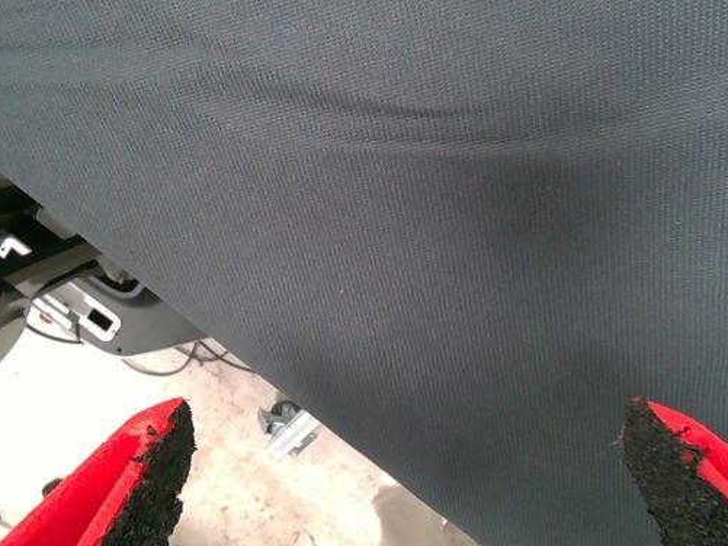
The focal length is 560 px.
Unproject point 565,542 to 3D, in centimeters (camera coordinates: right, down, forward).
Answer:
(6.3, 8.4, 17.2)

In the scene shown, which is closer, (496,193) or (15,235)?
(496,193)

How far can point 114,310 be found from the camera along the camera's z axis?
86.6cm

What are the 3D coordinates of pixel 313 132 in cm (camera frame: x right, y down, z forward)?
(-1.2, -3.3, 13.2)

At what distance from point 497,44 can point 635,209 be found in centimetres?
4.8

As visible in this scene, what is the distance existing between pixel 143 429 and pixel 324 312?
2.93 inches

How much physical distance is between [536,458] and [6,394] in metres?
1.62

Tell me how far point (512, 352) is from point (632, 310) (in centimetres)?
3.1

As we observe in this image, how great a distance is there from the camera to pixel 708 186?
0.401 ft

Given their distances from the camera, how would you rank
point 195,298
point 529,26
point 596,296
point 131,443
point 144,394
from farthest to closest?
point 144,394 > point 195,298 > point 596,296 > point 529,26 > point 131,443

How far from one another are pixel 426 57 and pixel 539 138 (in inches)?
1.20

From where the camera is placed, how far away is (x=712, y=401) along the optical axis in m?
0.14

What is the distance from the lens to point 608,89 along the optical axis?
0.12 metres

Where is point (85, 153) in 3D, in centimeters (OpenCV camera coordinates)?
(-7.2, -3.1, 14.4)

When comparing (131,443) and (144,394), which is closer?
(131,443)

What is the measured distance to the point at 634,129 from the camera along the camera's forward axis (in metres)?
0.12

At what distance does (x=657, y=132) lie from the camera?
12.0 centimetres

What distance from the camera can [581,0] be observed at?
4.41 inches

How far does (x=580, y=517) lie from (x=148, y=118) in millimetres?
165

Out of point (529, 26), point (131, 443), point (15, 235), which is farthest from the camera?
point (15, 235)

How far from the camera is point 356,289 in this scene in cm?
14.7

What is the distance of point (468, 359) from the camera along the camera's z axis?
150 millimetres

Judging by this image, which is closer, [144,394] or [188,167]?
[188,167]
